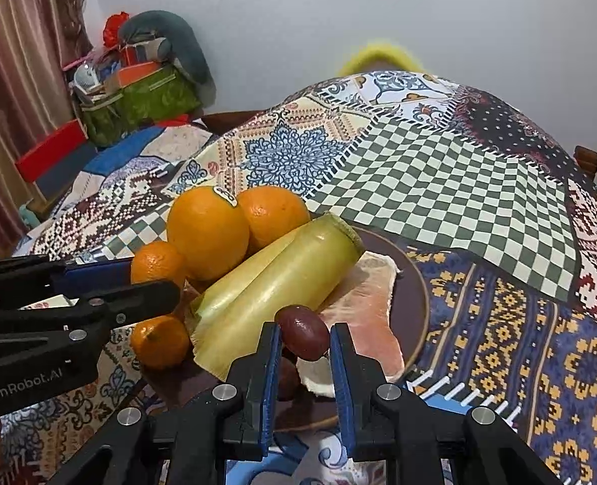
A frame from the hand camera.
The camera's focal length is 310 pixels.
### How far away does the point at (195, 281) sit from the point where this was shot?
A: 91.6 centimeters
B: 42.9 centimeters
C: 9.4 centimeters
D: 20.1 centimeters
D

### How far away does the point at (396, 201) sit from the point where this was shot?
A: 13.8 centimeters
B: 3.4 centimeters
C: 28.1 centimeters
D: 6.8 centimeters
C

### How far away does the point at (238, 470) sit from the point where this was shot?
A: 6.1 centimeters
B: 12.6 centimeters
B

